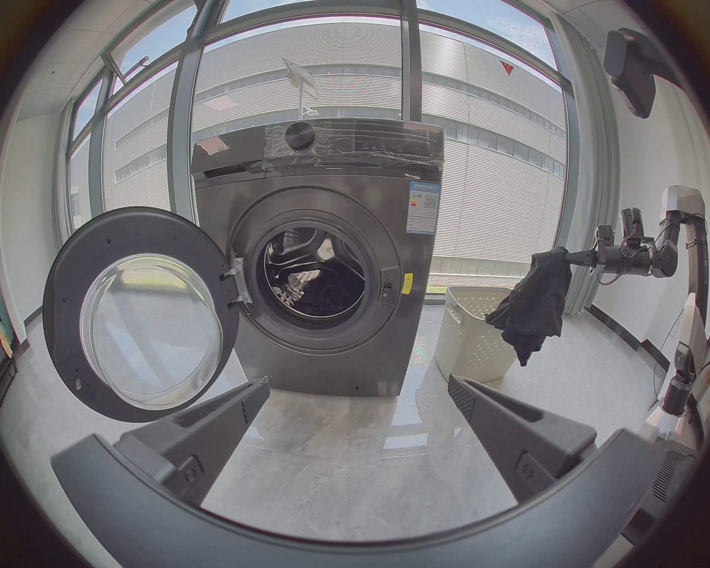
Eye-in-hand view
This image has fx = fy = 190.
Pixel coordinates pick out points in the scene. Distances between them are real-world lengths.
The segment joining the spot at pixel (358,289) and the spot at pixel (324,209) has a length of 26.3 centimetres.
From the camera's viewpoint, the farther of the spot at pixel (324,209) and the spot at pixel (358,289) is the spot at pixel (358,289).
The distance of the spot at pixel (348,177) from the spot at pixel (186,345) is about 48.6 centimetres.
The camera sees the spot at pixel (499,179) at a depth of 101.2 centimetres.
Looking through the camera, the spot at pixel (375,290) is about 46.9 centimetres away.
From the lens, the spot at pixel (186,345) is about 31.2 centimetres away.
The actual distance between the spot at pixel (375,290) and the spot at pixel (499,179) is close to 129.9 centimetres.
